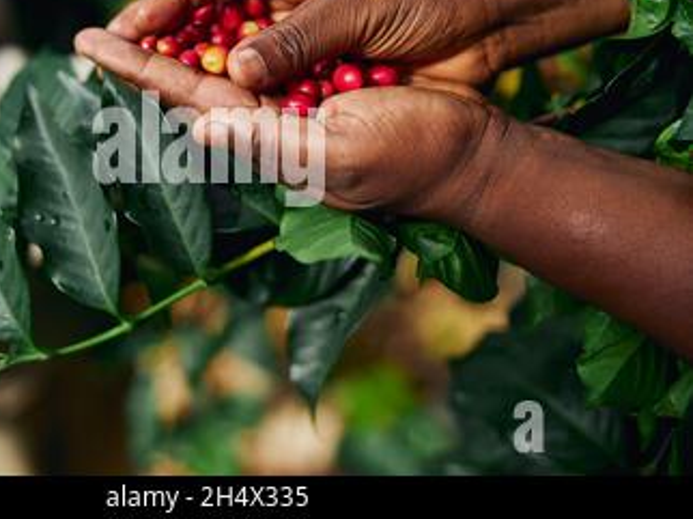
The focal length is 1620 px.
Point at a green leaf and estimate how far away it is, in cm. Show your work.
Position in the image: (65, 207)
Edge pixels: (29, 87), (110, 313)
Size in pixels = √((110 - 29)² + (313 - 87)²) = 240 px
Real size ≈ 10.0 cm
Depth = focal length × real size / size in pixels = 1620 × 10.0 / 240 = 67.5 cm
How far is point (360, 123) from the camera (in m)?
0.63
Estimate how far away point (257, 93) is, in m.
0.66
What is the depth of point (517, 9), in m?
0.73
